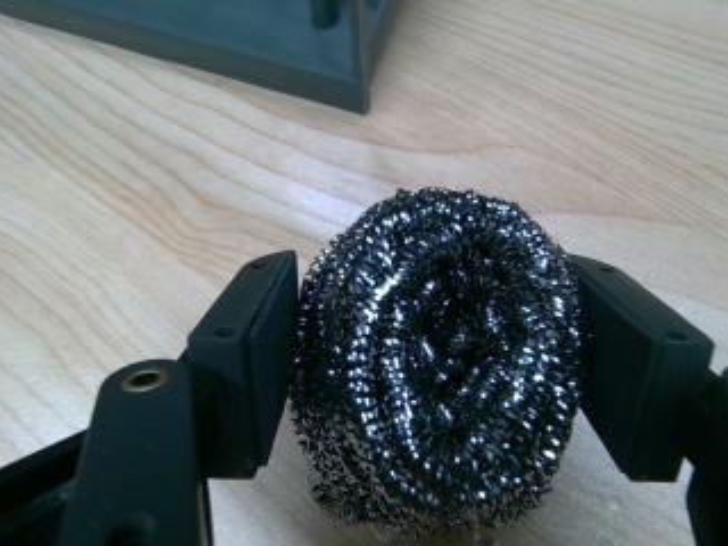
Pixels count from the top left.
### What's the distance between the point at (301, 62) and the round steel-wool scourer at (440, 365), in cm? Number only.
11.5

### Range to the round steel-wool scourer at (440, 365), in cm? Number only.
8.0

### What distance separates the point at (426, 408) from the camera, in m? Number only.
0.075

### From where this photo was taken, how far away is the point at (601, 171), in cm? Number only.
14.7

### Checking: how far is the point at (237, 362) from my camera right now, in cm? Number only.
7.1

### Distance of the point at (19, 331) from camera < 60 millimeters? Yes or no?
No

